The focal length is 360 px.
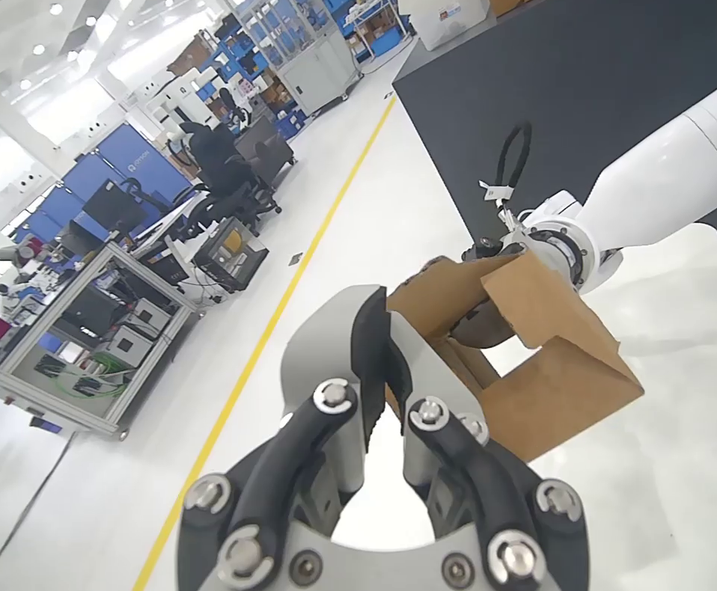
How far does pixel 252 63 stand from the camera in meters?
7.003

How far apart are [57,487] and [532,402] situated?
3940 millimetres

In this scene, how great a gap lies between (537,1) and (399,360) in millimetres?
1026

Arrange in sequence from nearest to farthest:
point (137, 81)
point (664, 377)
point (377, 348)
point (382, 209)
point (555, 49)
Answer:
point (377, 348) < point (664, 377) < point (555, 49) < point (382, 209) < point (137, 81)

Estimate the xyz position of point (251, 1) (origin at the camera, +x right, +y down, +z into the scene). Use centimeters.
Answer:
(-158.3, -434.6, 542.8)

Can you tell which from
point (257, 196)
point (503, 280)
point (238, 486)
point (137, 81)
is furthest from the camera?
point (137, 81)

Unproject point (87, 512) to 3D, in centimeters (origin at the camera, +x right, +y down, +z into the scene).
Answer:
(-180.7, 142.8, 227.0)

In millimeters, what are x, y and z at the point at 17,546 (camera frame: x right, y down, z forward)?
(-2665, 1933, 2555)

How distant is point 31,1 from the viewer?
5.064m

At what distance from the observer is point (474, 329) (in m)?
0.208

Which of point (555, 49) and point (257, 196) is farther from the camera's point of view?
point (257, 196)

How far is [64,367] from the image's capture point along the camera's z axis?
2.505 meters

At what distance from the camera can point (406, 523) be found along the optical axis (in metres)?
0.447

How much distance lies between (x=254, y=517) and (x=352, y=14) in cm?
728.9

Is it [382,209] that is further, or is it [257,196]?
[257,196]

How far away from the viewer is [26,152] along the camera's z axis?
228.30 inches

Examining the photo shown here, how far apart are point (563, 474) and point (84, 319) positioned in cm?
370.9

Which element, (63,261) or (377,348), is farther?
(63,261)

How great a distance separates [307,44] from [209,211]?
339.9cm

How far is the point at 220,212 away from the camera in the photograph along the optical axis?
12.460 feet

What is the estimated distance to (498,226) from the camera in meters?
1.225

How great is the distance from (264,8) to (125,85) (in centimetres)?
299.4

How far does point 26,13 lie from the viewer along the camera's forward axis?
5190mm
